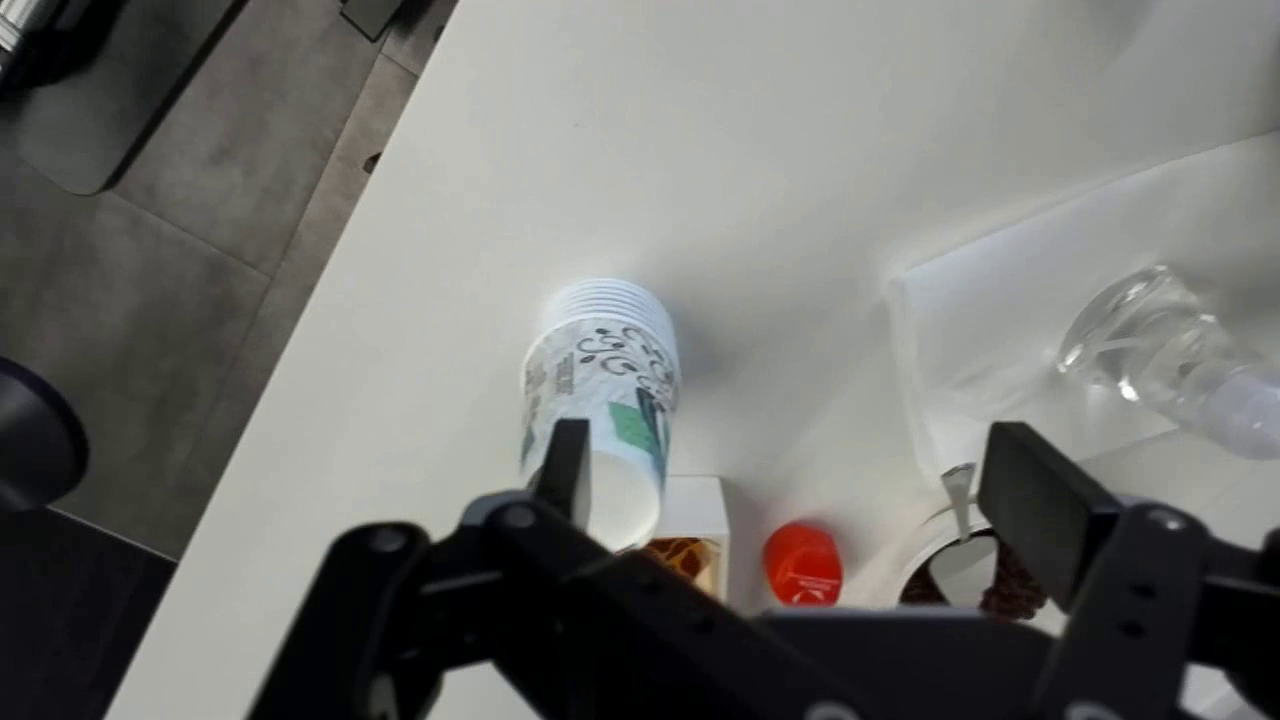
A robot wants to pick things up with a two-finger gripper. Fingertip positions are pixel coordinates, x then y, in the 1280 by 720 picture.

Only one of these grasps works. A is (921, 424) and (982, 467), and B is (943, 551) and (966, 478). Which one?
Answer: B

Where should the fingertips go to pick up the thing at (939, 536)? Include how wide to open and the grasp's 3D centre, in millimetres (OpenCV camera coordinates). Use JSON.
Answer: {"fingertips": [[927, 433], [981, 431]], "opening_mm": 37, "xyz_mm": [208, 47, 493]}

